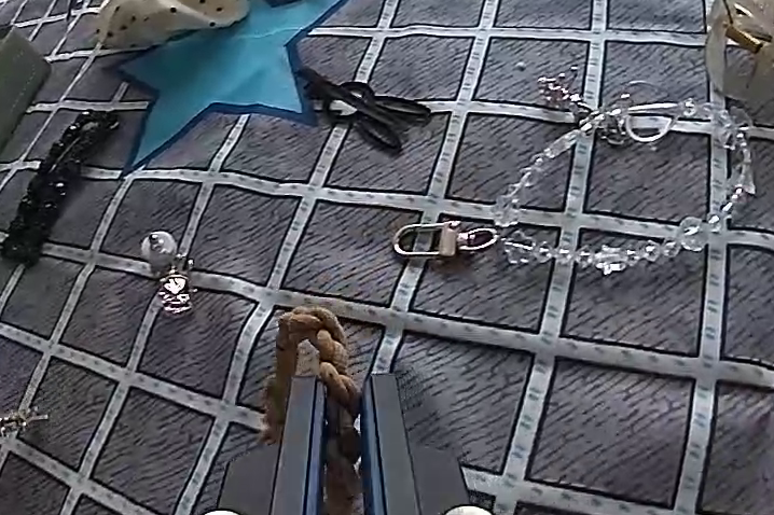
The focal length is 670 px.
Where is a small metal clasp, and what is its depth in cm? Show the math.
Location: (446, 237)
Endpoints: (392, 245), (497, 234)
Size in pixels = √((497 - 392)² + (245 - 234)²) = 106 px
Physical size ≈ 3.2 cm
Distance = focal length × physical size / size in pixels = 670 × 3.2 / 106 = 20.2 cm
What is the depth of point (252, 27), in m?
0.292
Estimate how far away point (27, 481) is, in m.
0.200
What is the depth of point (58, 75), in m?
0.340
